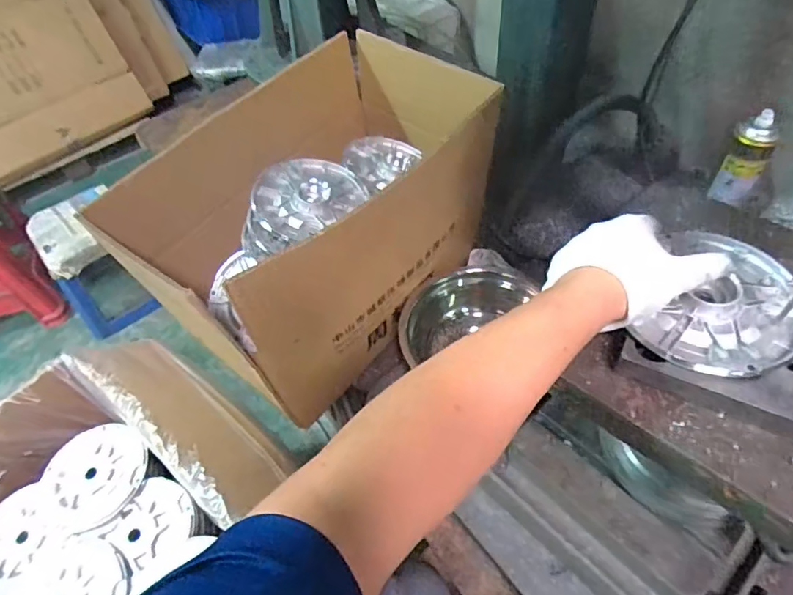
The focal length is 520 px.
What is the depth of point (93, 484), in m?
0.673
